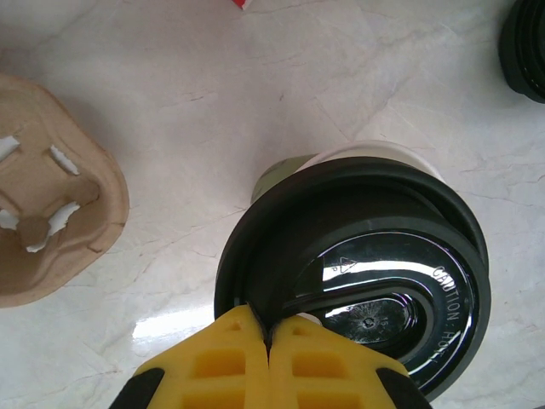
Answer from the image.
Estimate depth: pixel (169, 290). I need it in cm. 23.6 cm
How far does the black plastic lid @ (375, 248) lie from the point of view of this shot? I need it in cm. 8.5 cm
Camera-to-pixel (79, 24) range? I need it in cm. 19.3 cm
